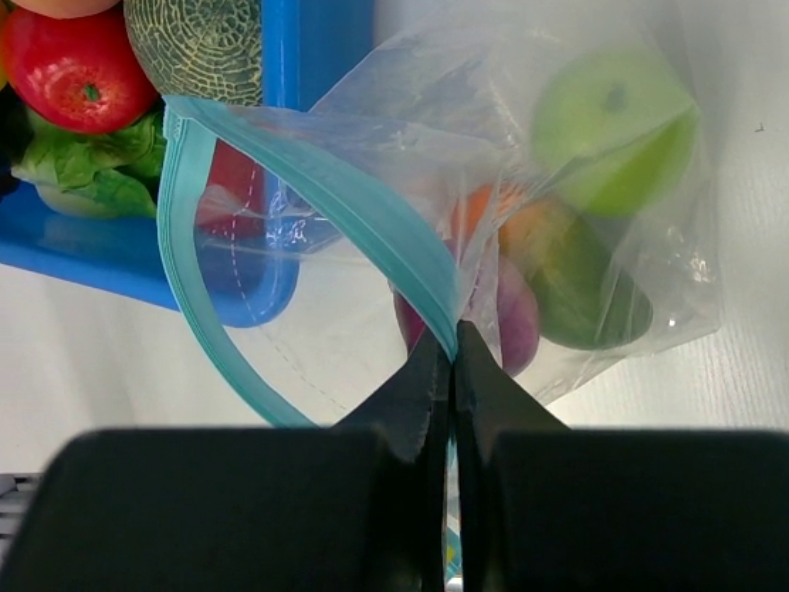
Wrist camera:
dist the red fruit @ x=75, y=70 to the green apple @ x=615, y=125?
29.1 cm.
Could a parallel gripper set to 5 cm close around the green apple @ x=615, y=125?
No.
